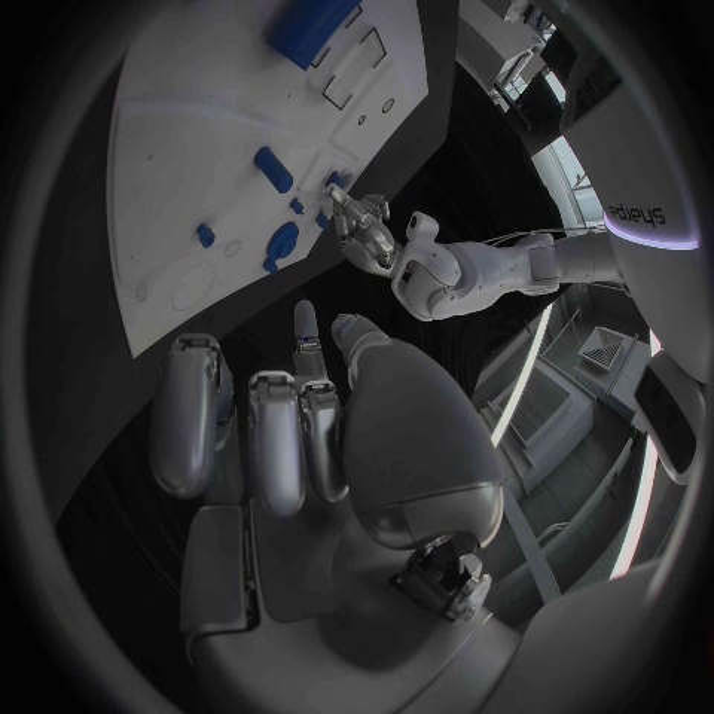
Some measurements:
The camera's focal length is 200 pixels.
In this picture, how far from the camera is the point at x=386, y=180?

0.46m

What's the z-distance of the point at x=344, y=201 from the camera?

0.27m

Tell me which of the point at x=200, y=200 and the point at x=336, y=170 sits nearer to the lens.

the point at x=200, y=200

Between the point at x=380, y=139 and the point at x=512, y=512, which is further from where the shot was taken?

the point at x=512, y=512

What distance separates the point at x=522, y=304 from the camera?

1.10m

